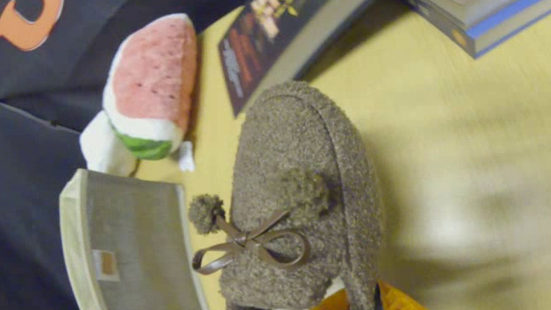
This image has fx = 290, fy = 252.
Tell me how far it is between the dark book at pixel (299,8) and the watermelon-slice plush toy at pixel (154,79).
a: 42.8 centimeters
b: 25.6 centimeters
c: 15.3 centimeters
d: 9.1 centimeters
b: 25.6 centimeters
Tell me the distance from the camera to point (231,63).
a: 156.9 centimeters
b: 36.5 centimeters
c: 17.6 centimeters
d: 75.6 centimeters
b: 36.5 centimeters
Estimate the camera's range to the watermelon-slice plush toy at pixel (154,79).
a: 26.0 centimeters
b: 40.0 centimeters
b: 40.0 centimeters
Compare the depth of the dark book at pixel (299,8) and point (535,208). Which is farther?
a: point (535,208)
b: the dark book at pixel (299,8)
b: the dark book at pixel (299,8)
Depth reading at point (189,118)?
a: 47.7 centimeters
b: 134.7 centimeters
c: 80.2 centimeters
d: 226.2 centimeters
a: 47.7 centimeters
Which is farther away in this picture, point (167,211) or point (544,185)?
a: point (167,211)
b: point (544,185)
a: point (167,211)
